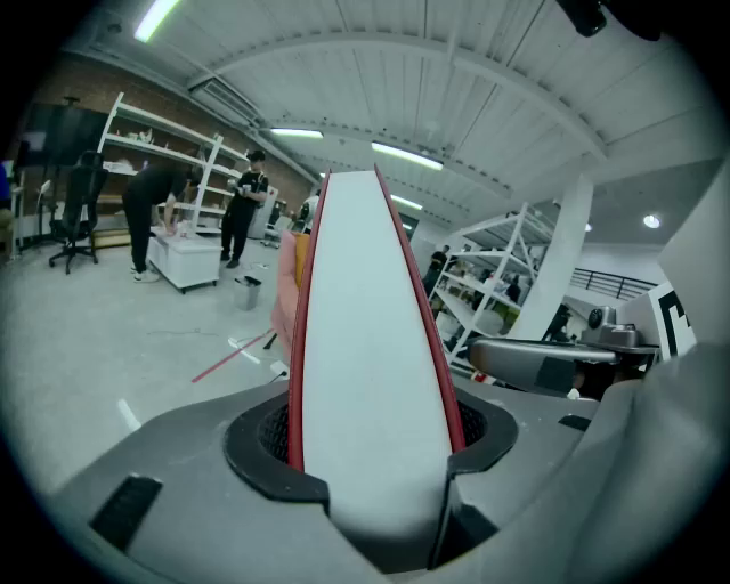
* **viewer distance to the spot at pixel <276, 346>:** 118 centimeters
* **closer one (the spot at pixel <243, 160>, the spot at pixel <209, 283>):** The spot at pixel <209, 283>
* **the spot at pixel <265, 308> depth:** 156 centimeters
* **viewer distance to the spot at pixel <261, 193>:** 181 centimeters
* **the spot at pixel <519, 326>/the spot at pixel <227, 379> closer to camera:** The spot at pixel <227, 379>
